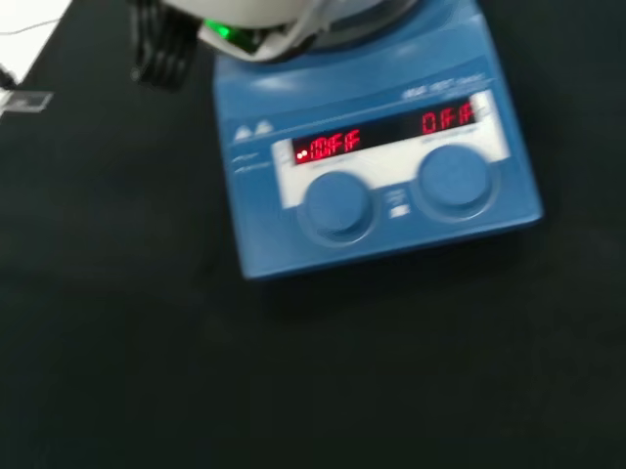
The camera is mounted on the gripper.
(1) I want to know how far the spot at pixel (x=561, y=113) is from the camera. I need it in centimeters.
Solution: About 36.4 cm from the camera.
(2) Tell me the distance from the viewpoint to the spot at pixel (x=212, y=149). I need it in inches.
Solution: Approximately 16.1 in.
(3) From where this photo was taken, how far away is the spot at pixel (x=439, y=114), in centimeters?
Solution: The camera is 32.0 cm from the spot at pixel (x=439, y=114).
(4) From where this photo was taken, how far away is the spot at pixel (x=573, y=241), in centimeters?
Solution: The depth is 31.9 cm.
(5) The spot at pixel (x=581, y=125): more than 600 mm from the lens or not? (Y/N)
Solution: N
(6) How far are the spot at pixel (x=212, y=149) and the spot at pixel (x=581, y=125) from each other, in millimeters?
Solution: Somewhere around 233 mm.
